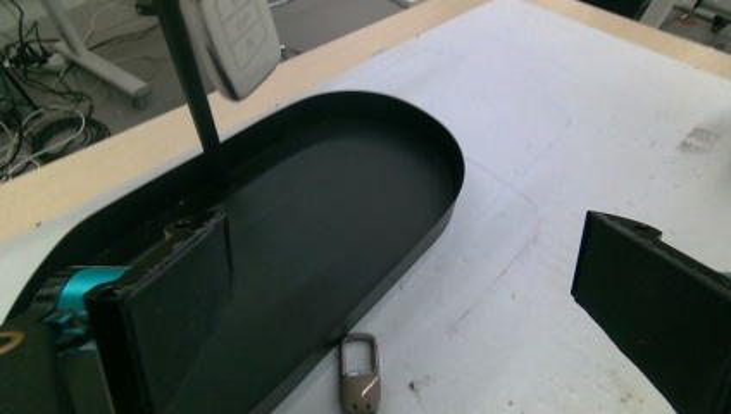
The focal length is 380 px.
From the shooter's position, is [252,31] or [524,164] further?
[524,164]

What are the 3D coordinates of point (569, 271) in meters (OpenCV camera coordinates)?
(0.136, 0.043, 0.249)

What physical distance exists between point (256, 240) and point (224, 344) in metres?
0.069

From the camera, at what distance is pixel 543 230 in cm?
27.0

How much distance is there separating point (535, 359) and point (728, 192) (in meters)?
0.240

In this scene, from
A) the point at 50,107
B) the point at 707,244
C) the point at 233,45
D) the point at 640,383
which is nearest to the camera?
the point at 233,45

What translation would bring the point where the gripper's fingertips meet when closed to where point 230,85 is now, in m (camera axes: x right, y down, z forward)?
(-0.072, -0.063, 0.058)

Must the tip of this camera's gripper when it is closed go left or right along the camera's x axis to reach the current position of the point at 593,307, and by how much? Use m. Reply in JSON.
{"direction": "right", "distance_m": 0.045}

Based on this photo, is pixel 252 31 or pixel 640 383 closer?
pixel 252 31

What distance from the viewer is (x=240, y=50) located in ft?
0.547

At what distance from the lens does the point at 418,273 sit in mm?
242

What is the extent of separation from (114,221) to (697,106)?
52.6 centimetres

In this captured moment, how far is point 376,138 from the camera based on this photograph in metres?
0.318

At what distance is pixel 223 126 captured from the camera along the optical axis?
1.152 ft

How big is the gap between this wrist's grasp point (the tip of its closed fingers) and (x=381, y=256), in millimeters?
136

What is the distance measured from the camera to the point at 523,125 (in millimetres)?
344

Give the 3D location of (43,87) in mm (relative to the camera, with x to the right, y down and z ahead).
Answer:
(-1144, -427, 1321)

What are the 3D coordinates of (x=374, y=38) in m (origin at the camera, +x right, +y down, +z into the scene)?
(0.012, -0.210, 0.466)

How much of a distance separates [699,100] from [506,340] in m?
0.362

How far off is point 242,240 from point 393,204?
109mm

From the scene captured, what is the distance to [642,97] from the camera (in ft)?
1.255

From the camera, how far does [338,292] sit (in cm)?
23.0

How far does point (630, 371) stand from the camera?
0.689 feet

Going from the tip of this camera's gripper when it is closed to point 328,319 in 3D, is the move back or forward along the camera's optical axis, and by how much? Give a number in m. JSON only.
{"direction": "forward", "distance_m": 0.105}

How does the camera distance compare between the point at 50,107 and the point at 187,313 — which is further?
the point at 50,107

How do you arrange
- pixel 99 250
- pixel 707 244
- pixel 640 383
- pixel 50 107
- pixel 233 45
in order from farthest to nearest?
pixel 50 107
pixel 707 244
pixel 99 250
pixel 640 383
pixel 233 45

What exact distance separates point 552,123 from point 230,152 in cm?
28.7
